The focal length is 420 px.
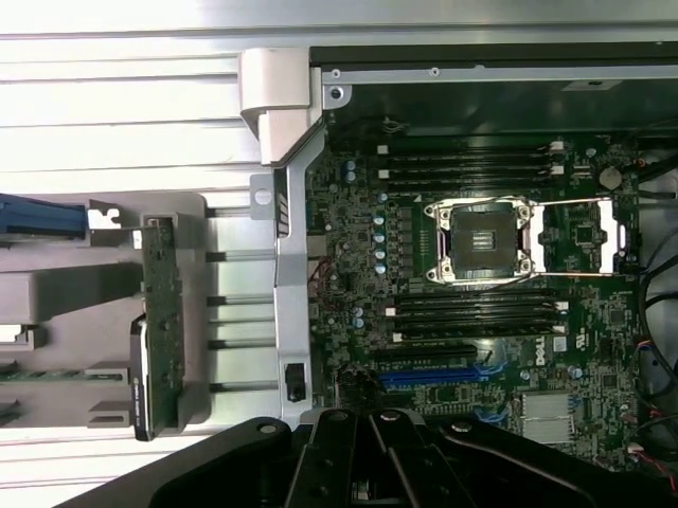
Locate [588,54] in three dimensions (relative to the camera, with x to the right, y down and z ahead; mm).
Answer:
(128, -104, 210)

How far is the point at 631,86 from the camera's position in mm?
235

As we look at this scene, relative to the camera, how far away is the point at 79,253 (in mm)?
365

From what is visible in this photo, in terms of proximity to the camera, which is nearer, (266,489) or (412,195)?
(266,489)

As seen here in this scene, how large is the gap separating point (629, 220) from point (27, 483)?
0.59m

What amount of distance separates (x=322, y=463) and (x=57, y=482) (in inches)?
16.49

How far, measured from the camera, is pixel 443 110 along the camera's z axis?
0.28 meters

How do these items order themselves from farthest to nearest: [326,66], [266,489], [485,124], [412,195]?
[412,195], [485,124], [326,66], [266,489]

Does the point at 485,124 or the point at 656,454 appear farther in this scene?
the point at 656,454

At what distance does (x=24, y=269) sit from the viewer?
0.36m

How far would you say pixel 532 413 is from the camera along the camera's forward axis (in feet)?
1.19

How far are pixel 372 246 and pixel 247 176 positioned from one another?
5.06 inches

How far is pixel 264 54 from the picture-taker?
0.673ft

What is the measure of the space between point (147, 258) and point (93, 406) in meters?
0.16

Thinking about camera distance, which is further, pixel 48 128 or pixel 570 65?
pixel 48 128

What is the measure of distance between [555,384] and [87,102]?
0.49 metres

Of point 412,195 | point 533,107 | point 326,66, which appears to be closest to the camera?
point 326,66

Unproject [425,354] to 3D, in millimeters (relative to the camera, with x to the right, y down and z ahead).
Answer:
(75, 82, 361)

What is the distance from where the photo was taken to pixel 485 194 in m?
0.36

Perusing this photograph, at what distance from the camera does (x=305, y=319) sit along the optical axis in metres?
0.21

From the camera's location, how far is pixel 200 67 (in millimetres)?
369

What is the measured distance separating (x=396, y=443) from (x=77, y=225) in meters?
0.32

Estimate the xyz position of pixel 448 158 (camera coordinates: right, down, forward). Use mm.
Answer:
(95, -86, 356)
